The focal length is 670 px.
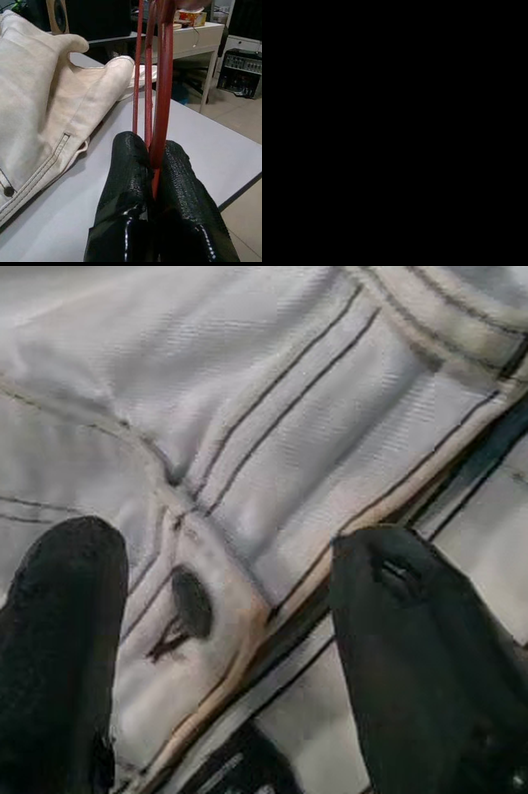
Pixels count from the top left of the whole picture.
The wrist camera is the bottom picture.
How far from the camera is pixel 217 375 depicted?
0.490 feet

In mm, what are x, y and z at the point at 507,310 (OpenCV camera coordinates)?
(36, -33, 105)

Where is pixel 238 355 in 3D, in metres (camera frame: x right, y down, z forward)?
(-0.006, -0.038, 0.144)

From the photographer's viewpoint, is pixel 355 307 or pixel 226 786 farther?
pixel 226 786

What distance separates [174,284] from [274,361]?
0.093 feet

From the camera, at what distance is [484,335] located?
10.9 centimetres

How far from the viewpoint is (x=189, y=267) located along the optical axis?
137 mm

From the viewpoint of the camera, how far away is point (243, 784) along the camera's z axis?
165 millimetres

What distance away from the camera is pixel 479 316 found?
10.7 cm

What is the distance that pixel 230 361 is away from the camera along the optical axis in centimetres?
14.6

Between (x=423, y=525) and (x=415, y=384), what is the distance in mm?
27

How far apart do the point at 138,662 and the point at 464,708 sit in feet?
0.366

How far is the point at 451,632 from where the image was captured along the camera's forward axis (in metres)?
0.078

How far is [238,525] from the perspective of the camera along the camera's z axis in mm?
153

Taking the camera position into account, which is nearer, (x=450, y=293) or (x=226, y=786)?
(x=450, y=293)

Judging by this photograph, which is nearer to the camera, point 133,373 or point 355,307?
point 355,307

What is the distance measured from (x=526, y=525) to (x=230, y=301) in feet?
0.235
